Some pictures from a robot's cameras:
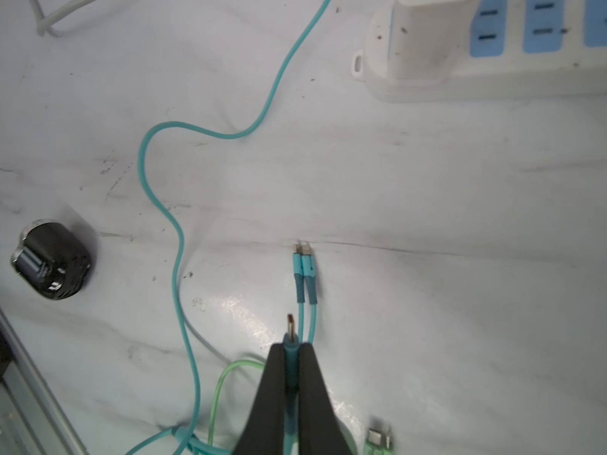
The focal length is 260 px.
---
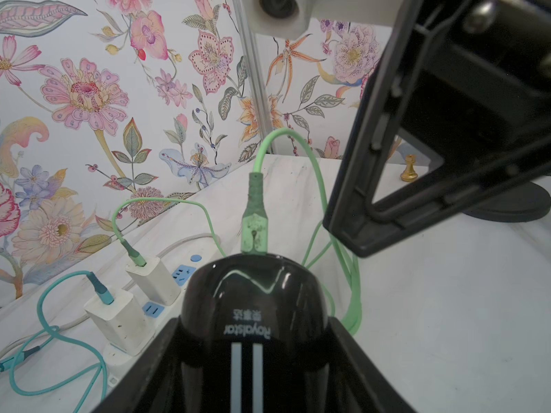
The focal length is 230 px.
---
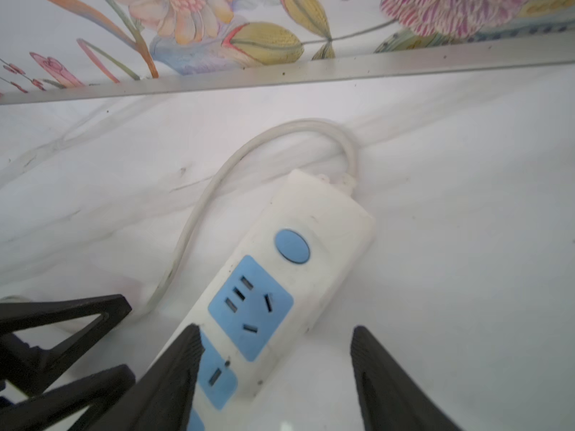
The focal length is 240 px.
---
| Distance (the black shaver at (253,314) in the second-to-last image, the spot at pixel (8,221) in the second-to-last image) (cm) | 59.6 |
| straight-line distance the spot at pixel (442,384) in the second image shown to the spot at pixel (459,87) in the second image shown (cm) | 23.7 |
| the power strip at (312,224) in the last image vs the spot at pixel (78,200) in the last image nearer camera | power strip at (312,224) in the last image |
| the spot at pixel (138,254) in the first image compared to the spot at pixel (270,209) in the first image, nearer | spot at pixel (270,209) in the first image |
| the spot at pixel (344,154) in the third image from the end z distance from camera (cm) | 18.3 |
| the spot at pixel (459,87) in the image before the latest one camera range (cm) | 7.0 |
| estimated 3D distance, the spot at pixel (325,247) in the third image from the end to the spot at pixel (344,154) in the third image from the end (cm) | 6.3 |
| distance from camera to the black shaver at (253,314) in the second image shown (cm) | 6.9 |
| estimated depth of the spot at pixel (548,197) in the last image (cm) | 12.2 |
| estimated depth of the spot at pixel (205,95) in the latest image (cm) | 21.4 |
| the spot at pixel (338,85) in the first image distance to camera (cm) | 18.6 |
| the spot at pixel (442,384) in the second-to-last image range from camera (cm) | 21.1 |
